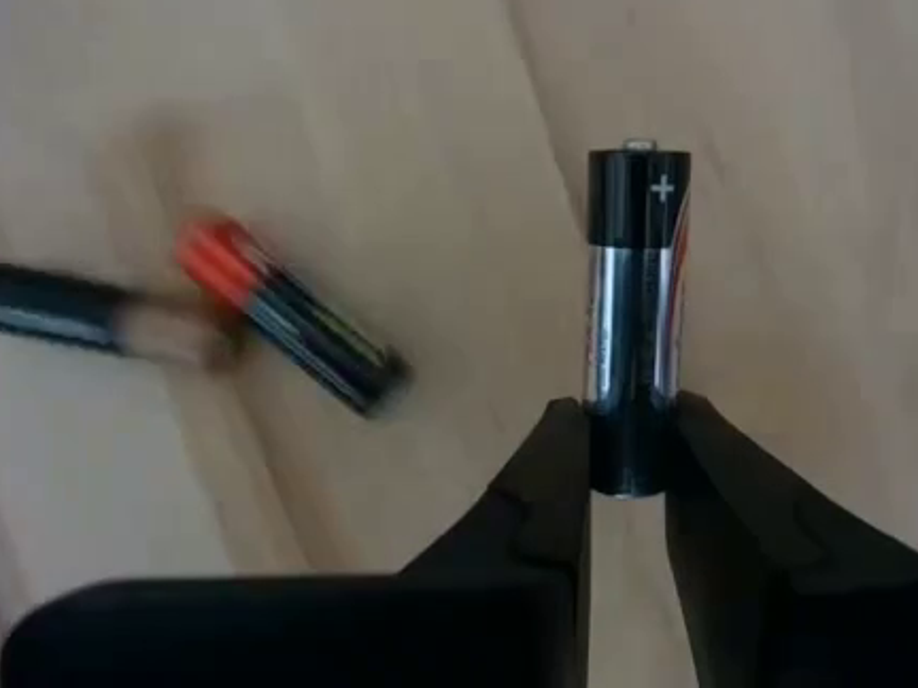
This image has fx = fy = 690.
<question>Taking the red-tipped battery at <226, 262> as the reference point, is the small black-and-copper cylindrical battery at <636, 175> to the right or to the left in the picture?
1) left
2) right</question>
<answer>2</answer>
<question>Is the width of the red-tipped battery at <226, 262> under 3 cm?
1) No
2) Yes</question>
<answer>2</answer>
